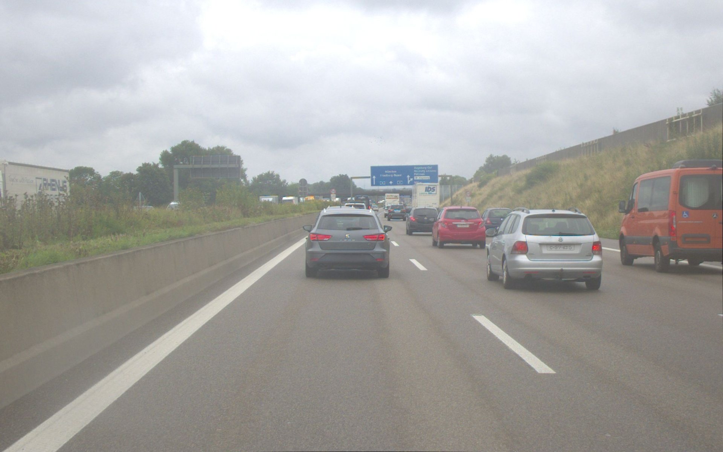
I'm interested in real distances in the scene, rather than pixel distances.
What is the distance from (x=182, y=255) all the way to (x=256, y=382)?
8476 mm

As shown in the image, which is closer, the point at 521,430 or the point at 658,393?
the point at 521,430

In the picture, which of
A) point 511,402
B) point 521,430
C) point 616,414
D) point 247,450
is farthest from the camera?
point 511,402

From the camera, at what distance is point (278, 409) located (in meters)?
9.60

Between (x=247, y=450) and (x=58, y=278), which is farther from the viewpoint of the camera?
(x=58, y=278)

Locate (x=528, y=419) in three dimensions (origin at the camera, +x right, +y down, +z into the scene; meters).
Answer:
(1.21, 1.41, 9.25)

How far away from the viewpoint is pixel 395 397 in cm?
1029

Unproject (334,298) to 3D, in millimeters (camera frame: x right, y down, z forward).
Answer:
(-386, 1225, 20588)

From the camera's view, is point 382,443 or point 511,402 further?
point 511,402

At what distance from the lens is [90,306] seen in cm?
1258

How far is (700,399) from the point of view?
10.2 meters

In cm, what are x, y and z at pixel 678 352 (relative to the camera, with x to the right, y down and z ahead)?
(335, 137, 1352)

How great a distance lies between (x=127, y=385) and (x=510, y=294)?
1199 cm

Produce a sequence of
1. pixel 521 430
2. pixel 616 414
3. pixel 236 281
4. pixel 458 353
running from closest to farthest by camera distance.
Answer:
pixel 521 430
pixel 616 414
pixel 458 353
pixel 236 281

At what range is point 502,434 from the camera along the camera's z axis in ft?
28.1

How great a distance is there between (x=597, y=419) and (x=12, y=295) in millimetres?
4530

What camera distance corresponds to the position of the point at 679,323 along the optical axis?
16.7 metres

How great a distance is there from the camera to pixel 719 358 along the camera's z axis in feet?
42.9

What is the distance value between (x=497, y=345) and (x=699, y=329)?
3404 mm

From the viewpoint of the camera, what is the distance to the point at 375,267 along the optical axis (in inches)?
970

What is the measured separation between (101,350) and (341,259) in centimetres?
1209

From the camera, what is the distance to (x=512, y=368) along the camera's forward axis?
39.8 ft

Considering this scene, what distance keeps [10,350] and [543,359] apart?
17.8 feet
